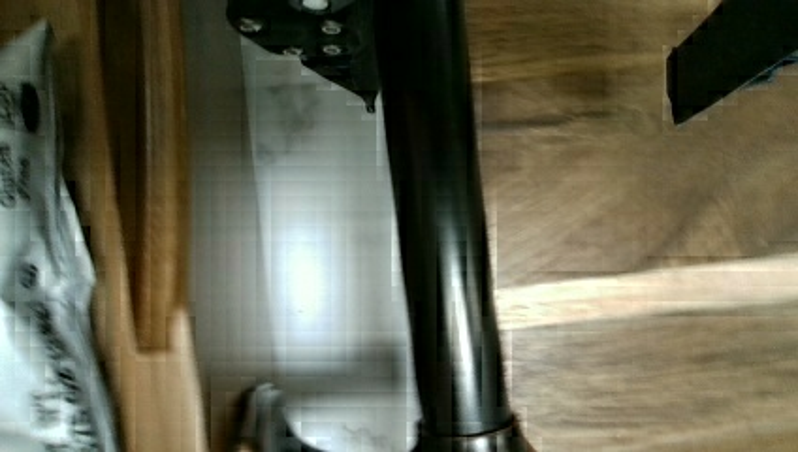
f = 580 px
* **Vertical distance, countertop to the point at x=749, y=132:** 0.00 m
